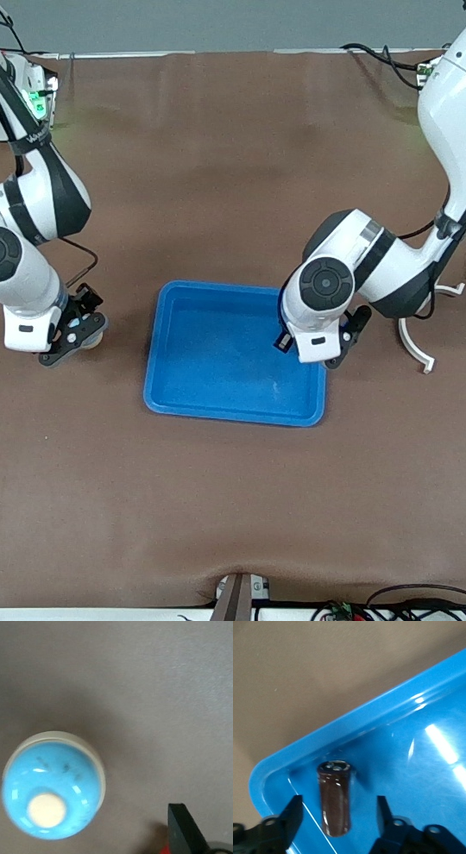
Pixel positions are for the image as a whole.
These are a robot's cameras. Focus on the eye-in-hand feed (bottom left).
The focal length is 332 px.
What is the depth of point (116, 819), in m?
0.223
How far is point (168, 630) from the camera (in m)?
0.203
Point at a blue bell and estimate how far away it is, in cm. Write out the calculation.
Location: (51, 783)
Edges: (24, 831), (82, 739)
Apparent size = √((82 - 24)² + (831 - 739)²) = 109 px
Physical size ≈ 6.3 cm
Distance = focal length × physical size / apparent size = 332 × 6.3 / 109 = 19.2 cm
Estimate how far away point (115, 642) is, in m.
0.204
